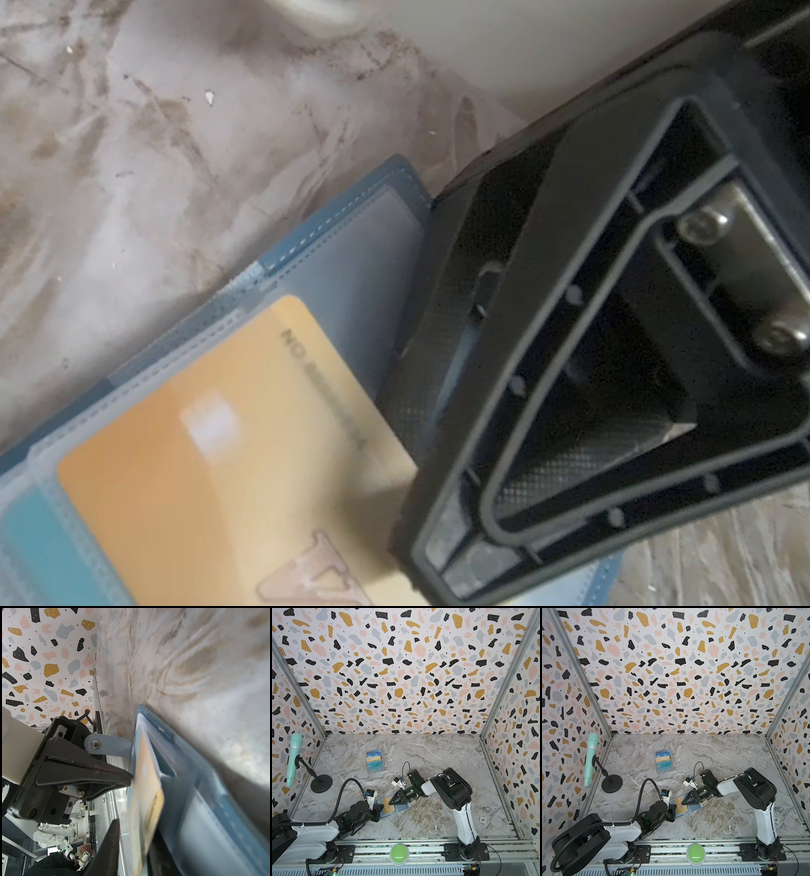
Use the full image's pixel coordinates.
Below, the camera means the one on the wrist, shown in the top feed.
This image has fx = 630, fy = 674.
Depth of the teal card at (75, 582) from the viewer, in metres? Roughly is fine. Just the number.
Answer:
0.08
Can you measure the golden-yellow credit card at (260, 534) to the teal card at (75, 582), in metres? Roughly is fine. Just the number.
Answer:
0.03
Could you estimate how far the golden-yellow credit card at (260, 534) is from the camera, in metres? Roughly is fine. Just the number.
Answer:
0.10
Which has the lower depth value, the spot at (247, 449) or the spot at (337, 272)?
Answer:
spot at (247, 449)
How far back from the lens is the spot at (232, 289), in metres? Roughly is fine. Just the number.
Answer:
0.13
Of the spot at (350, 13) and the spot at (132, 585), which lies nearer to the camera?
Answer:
spot at (132, 585)
